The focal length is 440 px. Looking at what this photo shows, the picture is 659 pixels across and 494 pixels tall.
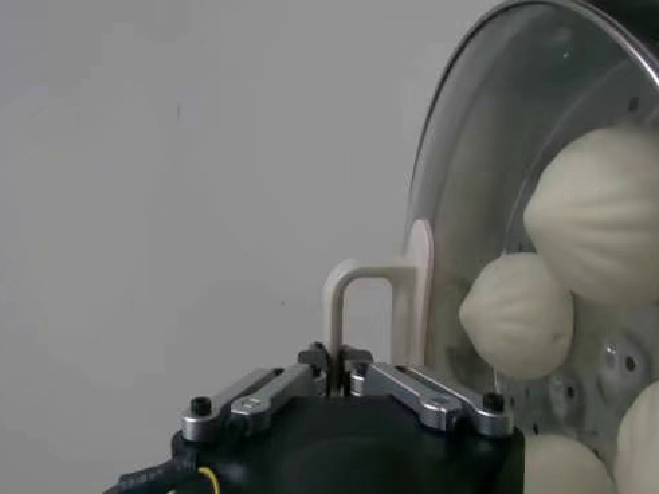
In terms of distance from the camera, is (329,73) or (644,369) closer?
(644,369)

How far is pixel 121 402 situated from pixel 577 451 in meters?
0.512

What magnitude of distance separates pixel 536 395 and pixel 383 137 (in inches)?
13.71

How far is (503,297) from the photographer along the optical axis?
10.30 inches

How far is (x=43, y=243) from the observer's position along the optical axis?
1.697 ft

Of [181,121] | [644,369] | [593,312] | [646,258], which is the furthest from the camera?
[181,121]

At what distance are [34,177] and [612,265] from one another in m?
0.578

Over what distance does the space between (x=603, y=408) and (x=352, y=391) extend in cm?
13.0

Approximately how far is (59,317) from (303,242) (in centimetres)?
31.6

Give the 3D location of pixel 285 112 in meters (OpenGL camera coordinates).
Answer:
(-0.054, 0.161, -0.527)

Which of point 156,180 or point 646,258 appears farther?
point 156,180

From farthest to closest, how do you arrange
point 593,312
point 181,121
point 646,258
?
point 181,121, point 593,312, point 646,258

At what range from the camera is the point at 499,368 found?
0.876ft

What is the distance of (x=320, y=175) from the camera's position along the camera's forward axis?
537 mm

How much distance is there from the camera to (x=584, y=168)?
190 millimetres

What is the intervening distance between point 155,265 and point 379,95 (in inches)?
13.41

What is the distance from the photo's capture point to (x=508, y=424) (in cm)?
15.4

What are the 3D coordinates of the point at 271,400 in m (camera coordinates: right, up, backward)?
(-0.022, -0.057, -0.163)

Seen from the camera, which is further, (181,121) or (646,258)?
(181,121)

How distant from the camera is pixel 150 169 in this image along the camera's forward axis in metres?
0.519

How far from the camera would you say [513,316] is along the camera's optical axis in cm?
25.5

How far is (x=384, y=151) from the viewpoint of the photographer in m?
0.541

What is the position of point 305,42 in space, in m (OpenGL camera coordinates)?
(-0.029, 0.242, -0.521)
